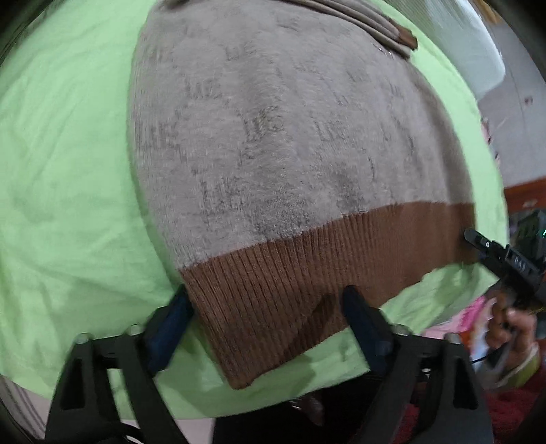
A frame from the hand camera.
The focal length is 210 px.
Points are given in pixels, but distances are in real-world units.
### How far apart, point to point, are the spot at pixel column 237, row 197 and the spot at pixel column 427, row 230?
Roughly 178 millimeters.

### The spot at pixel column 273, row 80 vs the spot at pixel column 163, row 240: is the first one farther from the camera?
yes

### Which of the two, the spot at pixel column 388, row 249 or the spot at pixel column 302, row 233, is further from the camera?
That would be the spot at pixel column 388, row 249.

